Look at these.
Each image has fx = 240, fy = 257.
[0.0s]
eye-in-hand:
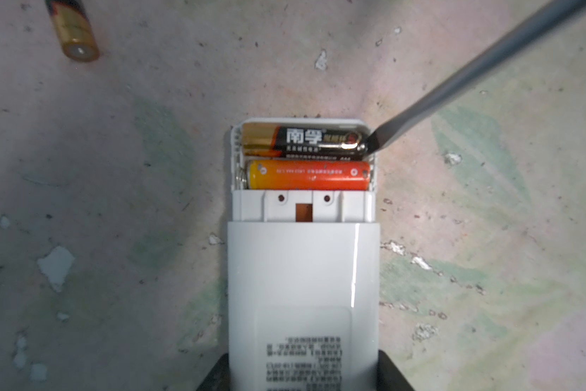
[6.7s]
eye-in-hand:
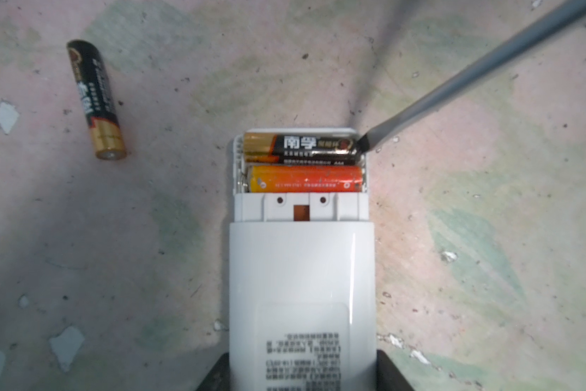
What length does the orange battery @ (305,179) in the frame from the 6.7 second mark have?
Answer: 4.3cm
